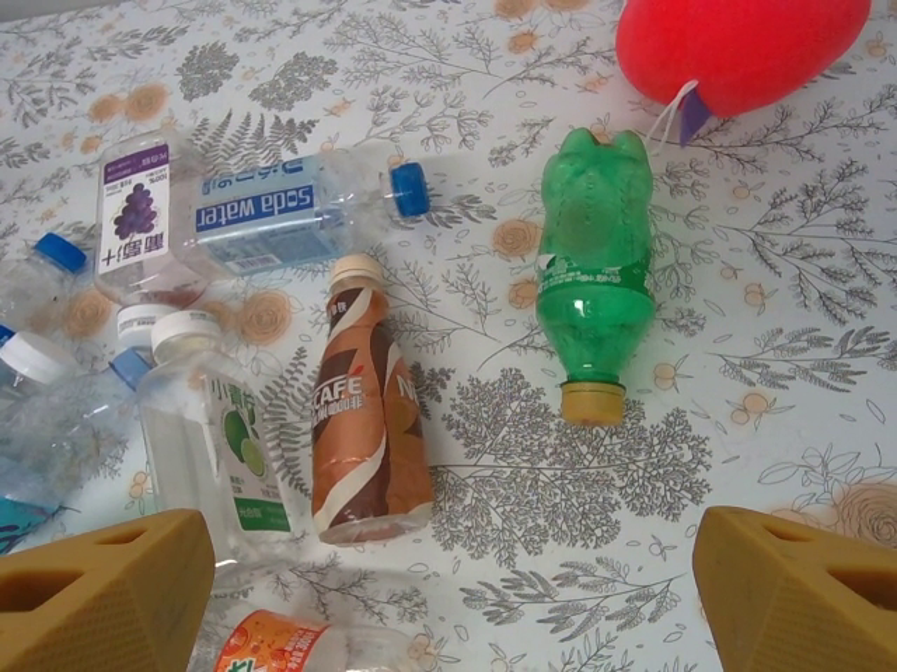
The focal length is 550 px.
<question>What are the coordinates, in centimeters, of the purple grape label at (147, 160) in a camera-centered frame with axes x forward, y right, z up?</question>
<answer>(38.6, -21.3, 12.3)</answer>
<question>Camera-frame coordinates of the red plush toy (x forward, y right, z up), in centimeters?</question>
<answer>(27.9, 15.3, 14.4)</answer>
